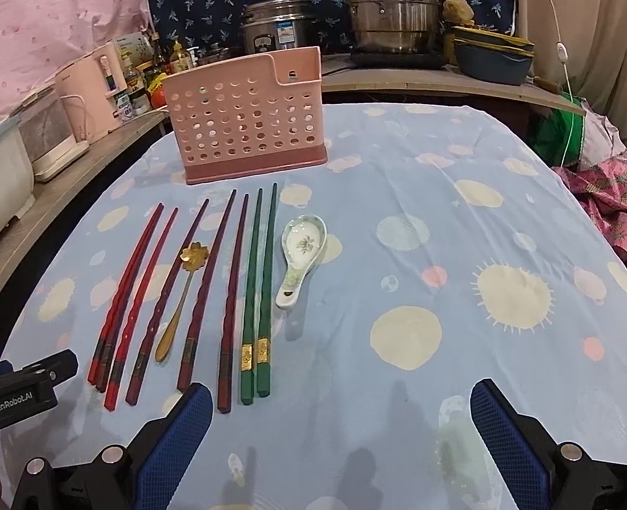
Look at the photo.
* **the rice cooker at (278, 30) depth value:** 82 centimetres
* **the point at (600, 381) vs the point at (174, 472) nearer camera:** the point at (174, 472)
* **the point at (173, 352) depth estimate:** 21 centimetres
